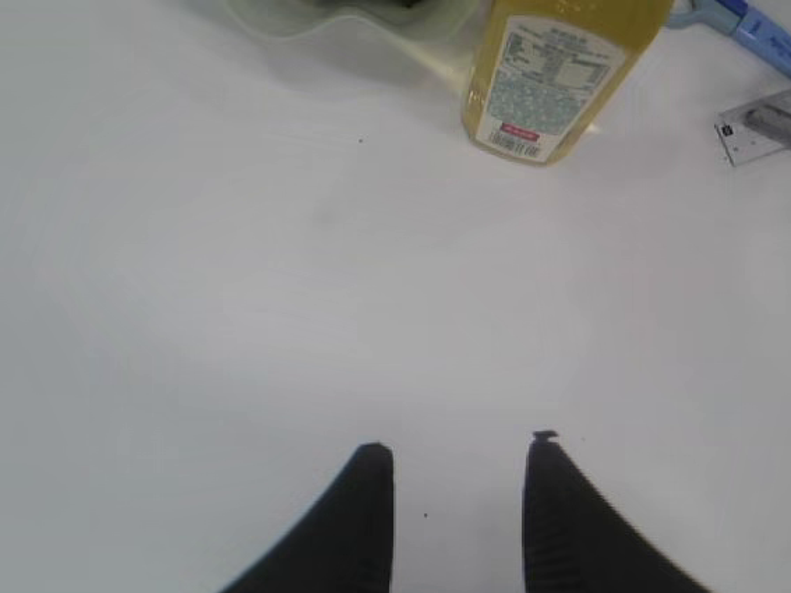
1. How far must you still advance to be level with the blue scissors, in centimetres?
28.9 centimeters.
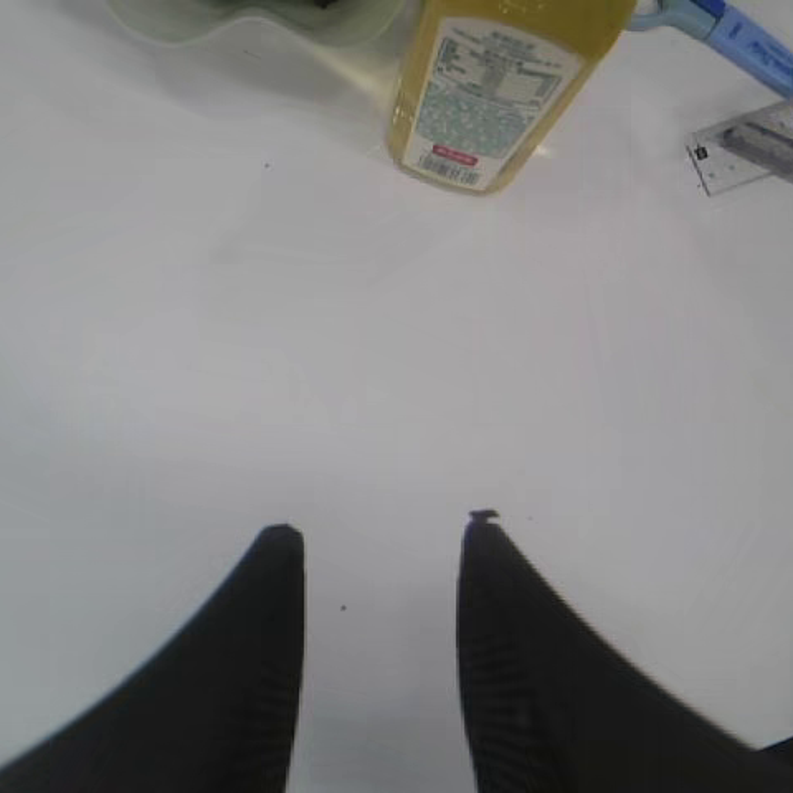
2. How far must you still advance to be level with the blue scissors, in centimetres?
28.9 centimeters.
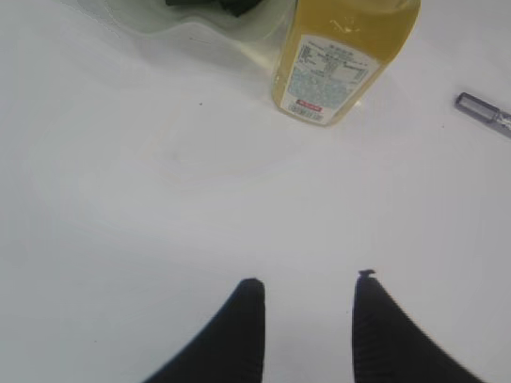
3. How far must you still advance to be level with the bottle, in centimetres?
13.3 centimeters.
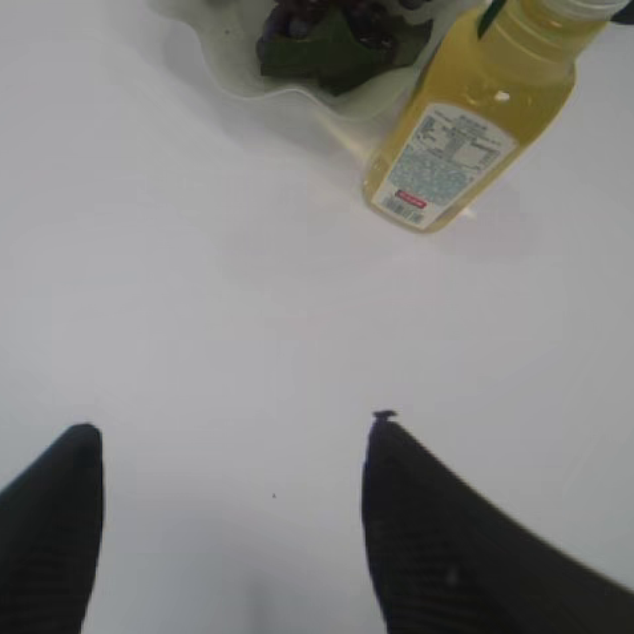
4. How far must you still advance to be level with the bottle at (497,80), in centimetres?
18.7 centimeters.
